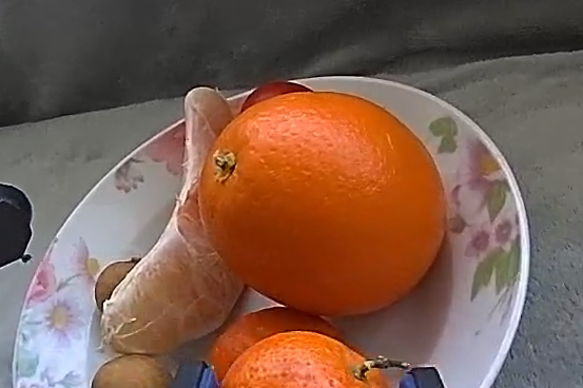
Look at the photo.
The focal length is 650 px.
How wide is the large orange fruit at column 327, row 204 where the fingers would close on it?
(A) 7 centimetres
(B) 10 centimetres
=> A
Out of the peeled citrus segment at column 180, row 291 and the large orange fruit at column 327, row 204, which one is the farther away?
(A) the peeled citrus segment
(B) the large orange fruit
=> A
